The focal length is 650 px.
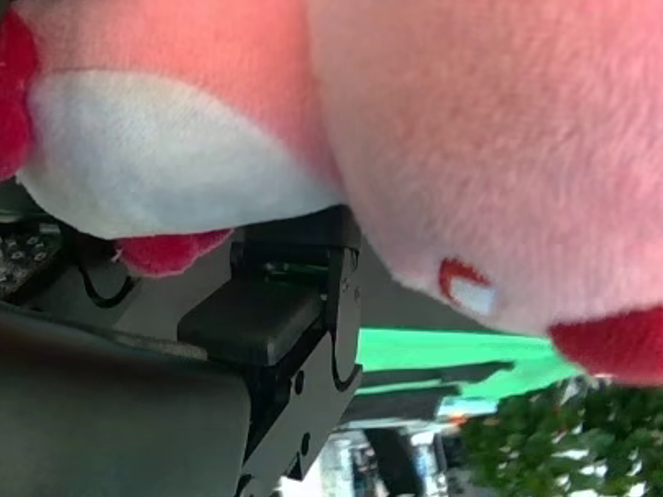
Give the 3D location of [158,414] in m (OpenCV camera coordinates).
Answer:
(-0.020, 0.019, 0.072)

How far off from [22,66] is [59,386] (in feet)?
0.121

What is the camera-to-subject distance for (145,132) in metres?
0.075

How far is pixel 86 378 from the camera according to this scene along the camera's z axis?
0.065 meters

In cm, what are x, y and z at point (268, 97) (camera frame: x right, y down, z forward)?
(-0.8, -1.8, 7.5)

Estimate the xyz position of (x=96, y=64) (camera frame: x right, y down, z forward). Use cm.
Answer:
(-2.7, -2.1, 7.2)

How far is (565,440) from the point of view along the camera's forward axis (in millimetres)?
3833

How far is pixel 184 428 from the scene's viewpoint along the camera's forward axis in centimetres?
7.6

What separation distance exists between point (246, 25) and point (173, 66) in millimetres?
10

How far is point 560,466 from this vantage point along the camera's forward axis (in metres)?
3.882

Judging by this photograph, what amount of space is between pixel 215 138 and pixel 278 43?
13 mm

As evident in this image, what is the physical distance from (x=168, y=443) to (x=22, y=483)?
1.9 centimetres

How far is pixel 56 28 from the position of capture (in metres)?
0.072

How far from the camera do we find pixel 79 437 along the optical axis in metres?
0.063

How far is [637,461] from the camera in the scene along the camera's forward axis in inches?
145.21

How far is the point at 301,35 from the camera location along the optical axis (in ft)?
0.247

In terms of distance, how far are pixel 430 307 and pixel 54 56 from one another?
2.482 ft
